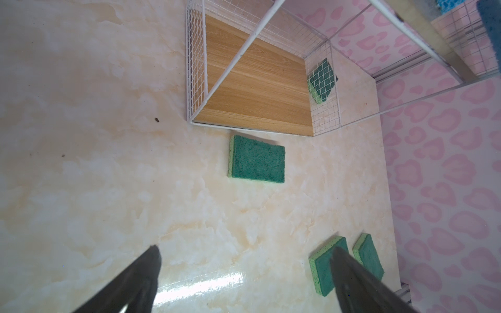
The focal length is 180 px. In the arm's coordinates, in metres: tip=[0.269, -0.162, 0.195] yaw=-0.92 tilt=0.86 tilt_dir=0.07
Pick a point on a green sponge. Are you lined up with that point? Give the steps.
Green sponge: pixel (256, 158)
Spot straight below the gripper: (174, 220)
Error right in the image ≈ 0.127 m
Error up in the image ≈ 0.093 m
Image right, in the arm's axes = (cos(yaw), sin(yaw)) = (cos(-0.92), sin(-0.92)) = (0.606, -0.796)
Image up, in the arm's axes = (-sin(yaw), cos(yaw)) = (0.796, 0.606)
Move = error right × image right + error up × image up = 0.127 × (0.606, -0.796) + 0.093 × (0.796, 0.606) = (0.151, -0.045) m
New position = tip + move = (0.269, -0.162) + (0.151, -0.045) = (0.420, -0.207) m
Length of the move = √(0.151² + (-0.045)²) = 0.158 m
Lined up (within 0.02 m)? 0.158 ≥ 0.02, so no
